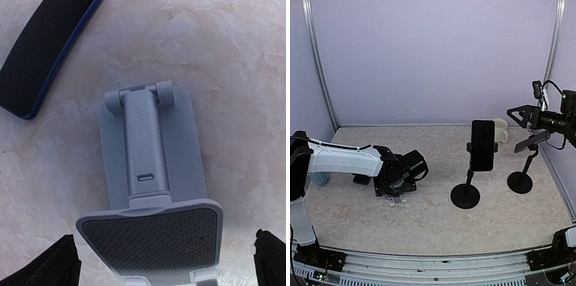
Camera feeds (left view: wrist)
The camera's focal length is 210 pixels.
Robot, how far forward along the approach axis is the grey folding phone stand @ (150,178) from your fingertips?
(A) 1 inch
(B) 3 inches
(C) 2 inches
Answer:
A
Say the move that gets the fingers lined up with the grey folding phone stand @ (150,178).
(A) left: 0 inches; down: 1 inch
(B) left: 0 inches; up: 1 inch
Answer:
B
